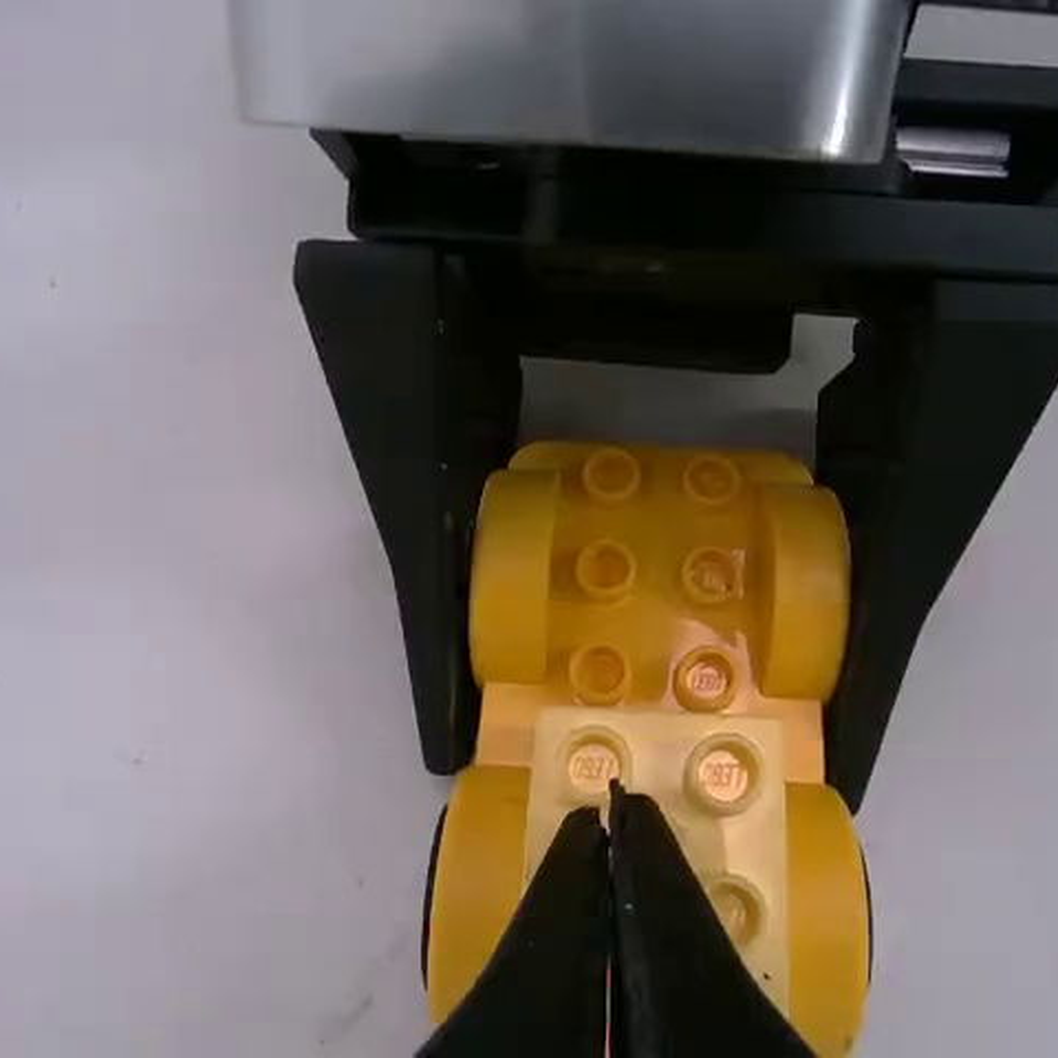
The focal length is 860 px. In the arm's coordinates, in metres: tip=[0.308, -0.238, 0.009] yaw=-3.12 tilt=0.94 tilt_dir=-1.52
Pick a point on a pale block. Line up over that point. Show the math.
Pale block: at (662, 770)
Going straight down, the gripper lands at: (624, 891)
Error right in the picture ≈ 0.006 m
Error up in the picture ≈ 0.012 m
Picture right, in the arm's axes = (cos(yaw), sin(yaw)) = (cos(-3.12), sin(-3.12)) = (-1.000, -0.022)
Picture up, in the arm's axes = (-sin(yaw), cos(yaw)) = (0.022, -1.000)
Move = error right * picture right + error up * picture up = 0.006 * (-1.000, -0.022) + 0.012 * (0.022, -1.000) = (-0.006, -0.012) m
New position = tip + move = (0.308, -0.238) + (-0.006, -0.012) = (0.302, -0.250) m
Distance to move = sqrt((-0.006)^2 + (-0.012)^2) = 0.013 m
Already lined up (within 0.02 m)? 0.013 < 0.02, so yes
